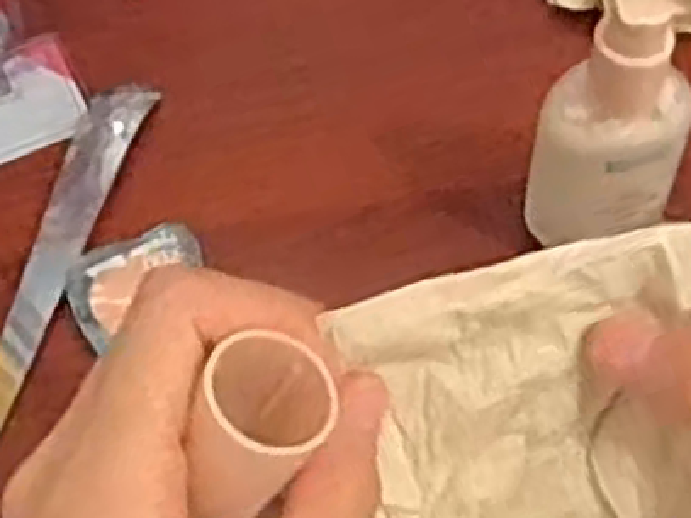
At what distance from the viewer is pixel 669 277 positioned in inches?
10.19

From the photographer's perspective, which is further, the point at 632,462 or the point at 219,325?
the point at 632,462

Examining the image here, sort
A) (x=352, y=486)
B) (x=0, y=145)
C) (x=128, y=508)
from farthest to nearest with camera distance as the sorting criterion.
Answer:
(x=0, y=145)
(x=352, y=486)
(x=128, y=508)

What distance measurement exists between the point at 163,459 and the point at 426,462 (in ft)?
0.22

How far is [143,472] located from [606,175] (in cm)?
18.7

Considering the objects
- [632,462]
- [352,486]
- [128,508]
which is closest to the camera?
[128,508]

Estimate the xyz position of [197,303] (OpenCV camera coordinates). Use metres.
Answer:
(-0.027, 0.008, 0.234)

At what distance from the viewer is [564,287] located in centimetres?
25.5

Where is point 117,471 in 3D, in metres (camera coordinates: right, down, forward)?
(-0.040, 0.037, 0.225)

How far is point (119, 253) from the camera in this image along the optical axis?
0.40 meters

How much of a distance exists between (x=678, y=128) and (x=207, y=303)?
0.18 m

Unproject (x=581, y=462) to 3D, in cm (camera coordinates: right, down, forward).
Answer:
(5.2, 4.5, 28.1)

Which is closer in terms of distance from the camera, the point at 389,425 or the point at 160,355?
the point at 160,355

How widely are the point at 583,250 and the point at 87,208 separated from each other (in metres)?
0.22

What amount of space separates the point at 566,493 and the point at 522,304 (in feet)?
0.17

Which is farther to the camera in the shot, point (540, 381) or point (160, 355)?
point (540, 381)

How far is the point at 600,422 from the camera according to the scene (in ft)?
0.92

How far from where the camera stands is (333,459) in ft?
0.81

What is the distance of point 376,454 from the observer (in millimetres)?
258

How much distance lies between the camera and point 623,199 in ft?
1.22

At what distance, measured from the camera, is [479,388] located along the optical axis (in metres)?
0.27

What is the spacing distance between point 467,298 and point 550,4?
0.745 feet

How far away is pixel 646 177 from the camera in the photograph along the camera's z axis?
368mm
